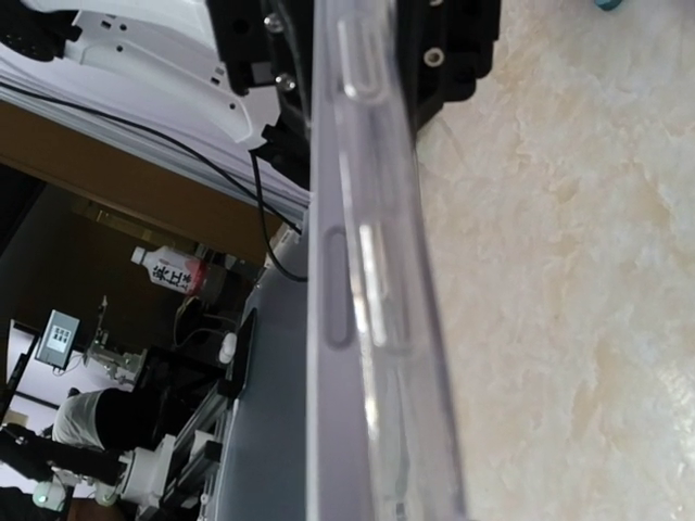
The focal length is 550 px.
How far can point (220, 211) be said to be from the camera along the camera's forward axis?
1756 millimetres

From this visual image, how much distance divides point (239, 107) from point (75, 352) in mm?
3614

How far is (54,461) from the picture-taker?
0.895 metres

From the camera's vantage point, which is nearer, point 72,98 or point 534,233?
point 534,233

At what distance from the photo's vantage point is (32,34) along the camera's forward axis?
38.0cm

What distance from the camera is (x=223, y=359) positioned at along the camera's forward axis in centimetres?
98.5

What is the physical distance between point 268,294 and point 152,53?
1.717ft

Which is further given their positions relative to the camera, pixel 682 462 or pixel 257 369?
pixel 257 369

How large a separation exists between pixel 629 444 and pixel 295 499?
1.181ft

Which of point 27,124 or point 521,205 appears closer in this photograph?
point 521,205

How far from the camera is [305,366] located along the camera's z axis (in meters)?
0.614

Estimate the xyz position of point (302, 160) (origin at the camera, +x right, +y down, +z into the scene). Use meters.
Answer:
(-0.037, -0.093, 0.509)

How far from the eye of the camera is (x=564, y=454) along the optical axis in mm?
245

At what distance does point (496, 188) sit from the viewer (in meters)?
0.393

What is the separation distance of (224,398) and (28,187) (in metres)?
5.751

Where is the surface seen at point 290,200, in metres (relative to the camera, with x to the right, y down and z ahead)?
(-0.083, -0.096, 0.877)

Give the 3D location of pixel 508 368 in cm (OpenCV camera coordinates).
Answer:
(9.6, 6.2, 30.9)

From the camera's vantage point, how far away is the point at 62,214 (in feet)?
17.500

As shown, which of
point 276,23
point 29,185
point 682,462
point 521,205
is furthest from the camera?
point 29,185

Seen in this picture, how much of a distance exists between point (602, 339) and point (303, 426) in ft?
1.212

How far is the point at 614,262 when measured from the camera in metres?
0.263

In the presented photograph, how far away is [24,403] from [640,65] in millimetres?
4189

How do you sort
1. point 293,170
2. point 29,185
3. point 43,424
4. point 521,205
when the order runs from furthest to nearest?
1. point 29,185
2. point 43,424
3. point 293,170
4. point 521,205
